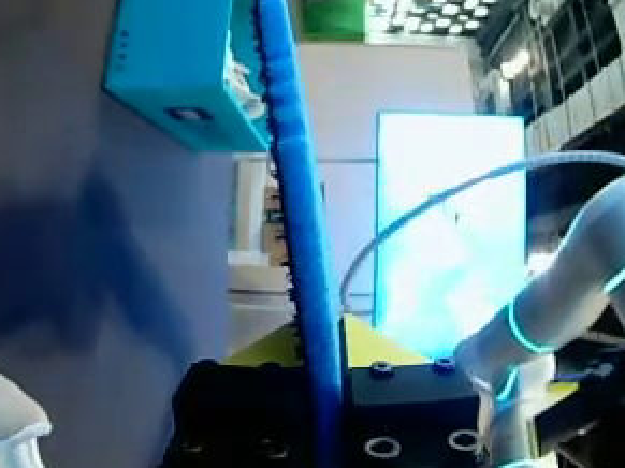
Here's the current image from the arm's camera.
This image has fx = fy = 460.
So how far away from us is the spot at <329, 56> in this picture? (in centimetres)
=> Roughly 267 centimetres from the viewpoint.
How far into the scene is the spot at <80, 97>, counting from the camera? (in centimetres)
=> About 40 centimetres.
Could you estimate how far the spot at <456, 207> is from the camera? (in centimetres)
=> Its depth is about 178 centimetres.
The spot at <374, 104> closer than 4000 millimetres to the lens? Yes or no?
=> Yes.
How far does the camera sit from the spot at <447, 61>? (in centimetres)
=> Roughly 261 centimetres.
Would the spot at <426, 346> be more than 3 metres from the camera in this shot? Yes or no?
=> No.
